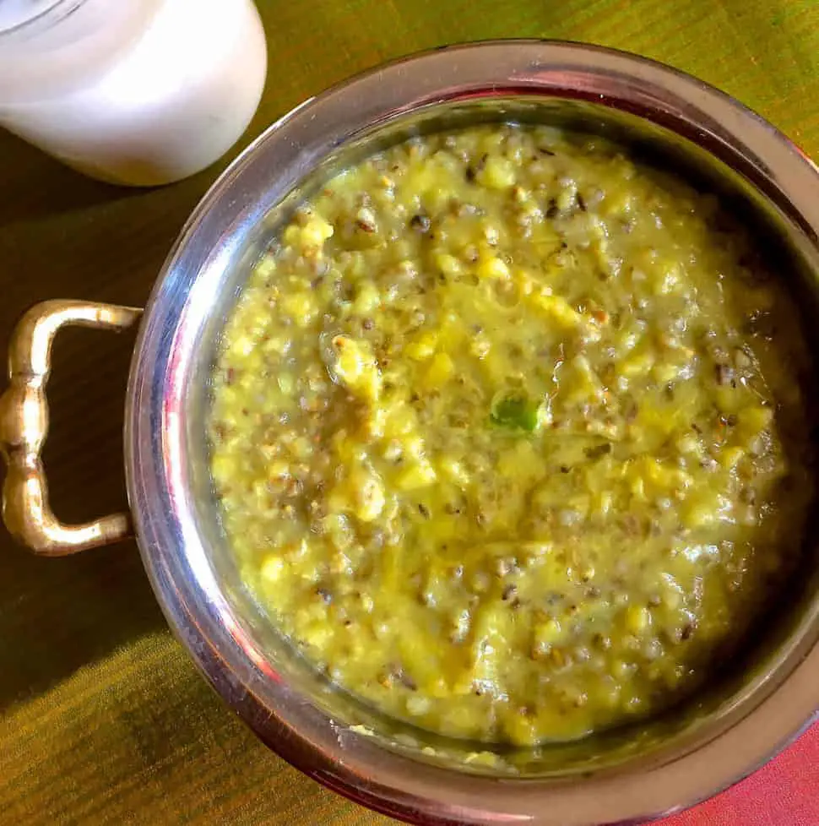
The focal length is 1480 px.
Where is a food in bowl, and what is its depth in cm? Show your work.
Position in the image: (512, 432)
Opposite edges: (407, 141), (618, 720)
Apparent span = sqrt((618 - 407)^2 + (720 - 141)^2) = 616 px
Physical span ≈ 12.0 cm
Distance = focal length * physical span / apparent span = 1480 * 12.0 / 616 = 28.8 cm
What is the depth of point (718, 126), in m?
0.287
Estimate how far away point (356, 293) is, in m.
0.289
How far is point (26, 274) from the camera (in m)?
0.328
